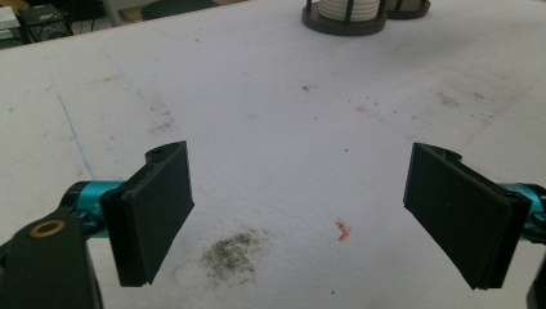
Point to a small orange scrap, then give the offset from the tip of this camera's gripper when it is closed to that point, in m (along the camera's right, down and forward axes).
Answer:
(343, 231), offset (0.024, 0.031, 0.023)

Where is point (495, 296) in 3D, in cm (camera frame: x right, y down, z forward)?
(9.1, 5.8, 11.3)

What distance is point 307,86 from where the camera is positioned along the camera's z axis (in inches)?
9.43

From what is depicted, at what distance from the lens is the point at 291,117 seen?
0.206 m

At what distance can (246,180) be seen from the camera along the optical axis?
0.159 m

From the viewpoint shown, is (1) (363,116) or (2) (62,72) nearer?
(1) (363,116)

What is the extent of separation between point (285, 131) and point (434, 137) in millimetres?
103

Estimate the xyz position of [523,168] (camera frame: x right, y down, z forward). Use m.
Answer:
(0.154, 0.009, 0.169)

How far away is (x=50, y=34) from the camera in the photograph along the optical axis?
1.246 meters

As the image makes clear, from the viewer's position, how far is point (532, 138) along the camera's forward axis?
0.625 feet

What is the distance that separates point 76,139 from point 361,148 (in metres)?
0.189

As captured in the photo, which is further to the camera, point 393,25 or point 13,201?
point 393,25

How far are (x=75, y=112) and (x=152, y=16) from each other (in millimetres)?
1033

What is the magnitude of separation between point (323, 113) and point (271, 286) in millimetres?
133

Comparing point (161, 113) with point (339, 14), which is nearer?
point (161, 113)

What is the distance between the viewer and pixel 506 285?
4.62 inches

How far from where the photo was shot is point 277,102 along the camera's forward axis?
0.222 m

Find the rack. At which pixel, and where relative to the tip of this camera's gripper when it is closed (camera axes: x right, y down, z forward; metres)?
(345, 18), offset (0.074, -0.162, 0.206)

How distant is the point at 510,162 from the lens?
0.565ft
